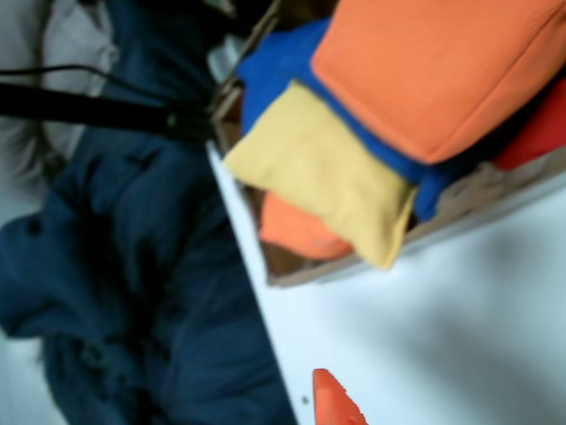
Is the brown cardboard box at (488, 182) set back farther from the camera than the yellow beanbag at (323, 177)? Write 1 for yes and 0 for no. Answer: 0
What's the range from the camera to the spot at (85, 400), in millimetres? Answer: 580 millimetres
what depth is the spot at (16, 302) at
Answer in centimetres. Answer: 54.7 centimetres
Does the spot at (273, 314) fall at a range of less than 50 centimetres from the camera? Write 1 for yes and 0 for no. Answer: 1
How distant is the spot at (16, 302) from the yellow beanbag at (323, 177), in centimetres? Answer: 62.4 centimetres
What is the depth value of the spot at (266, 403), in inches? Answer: 14.3 inches
